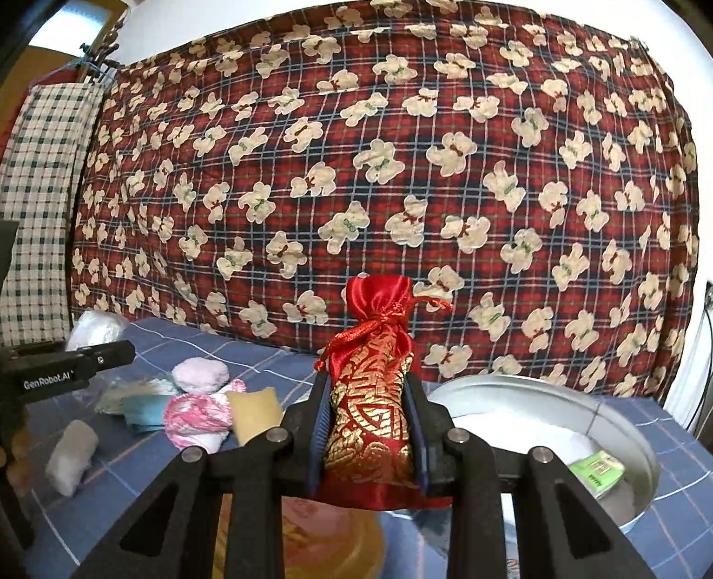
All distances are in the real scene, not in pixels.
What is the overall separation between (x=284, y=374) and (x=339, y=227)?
23.5cm

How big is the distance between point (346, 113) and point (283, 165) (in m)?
0.14

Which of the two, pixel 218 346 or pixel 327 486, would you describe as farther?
pixel 218 346

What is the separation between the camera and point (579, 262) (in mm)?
374

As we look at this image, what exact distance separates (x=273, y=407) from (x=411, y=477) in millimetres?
161

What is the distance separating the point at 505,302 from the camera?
41.2cm

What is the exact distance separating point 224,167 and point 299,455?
520 mm

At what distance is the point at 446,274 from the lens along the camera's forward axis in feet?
1.36

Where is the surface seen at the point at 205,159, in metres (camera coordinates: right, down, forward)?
(-0.291, -0.255, 0.456)

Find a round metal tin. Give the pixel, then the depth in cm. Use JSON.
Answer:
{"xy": [593, 404], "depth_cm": 24.5}

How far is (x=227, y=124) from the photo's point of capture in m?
0.46

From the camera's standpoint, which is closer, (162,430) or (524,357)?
(162,430)

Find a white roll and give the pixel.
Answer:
(73, 455)

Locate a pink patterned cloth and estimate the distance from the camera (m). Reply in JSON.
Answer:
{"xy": [200, 417], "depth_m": 0.196}

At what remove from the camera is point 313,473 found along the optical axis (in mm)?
69

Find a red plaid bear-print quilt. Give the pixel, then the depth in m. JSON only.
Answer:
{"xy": [407, 172], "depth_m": 0.396}

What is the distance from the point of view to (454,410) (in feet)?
1.04

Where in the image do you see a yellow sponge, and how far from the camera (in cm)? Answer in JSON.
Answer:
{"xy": [254, 414], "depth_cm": 19.6}

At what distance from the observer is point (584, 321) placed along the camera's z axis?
37.9cm

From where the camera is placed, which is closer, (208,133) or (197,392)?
(197,392)

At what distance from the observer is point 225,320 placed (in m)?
0.51

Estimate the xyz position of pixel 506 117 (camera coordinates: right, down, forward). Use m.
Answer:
(0.233, -0.276, 0.346)
